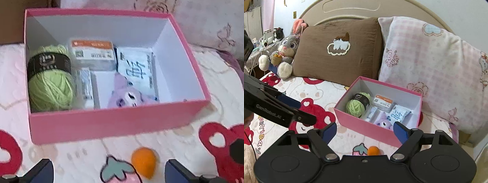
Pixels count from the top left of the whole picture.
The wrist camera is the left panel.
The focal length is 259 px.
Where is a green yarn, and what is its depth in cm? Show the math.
Pixel: (51, 85)
Edge pixels: (27, 81), (72, 77)
Size in the image = √((72 - 27)² + (81 - 77)²) = 45 px
True size ≈ 7.3 cm
Depth = focal length · true size / size in the image = 259 · 7.3 / 45 = 42.0 cm
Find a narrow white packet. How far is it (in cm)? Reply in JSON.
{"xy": [85, 86], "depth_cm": 46.4}
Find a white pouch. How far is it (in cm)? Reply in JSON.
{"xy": [136, 70], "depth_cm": 51.0}
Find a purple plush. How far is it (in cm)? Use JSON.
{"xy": [126, 98], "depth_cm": 44.2}
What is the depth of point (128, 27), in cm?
49.2
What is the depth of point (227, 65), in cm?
61.2
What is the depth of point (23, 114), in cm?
44.4
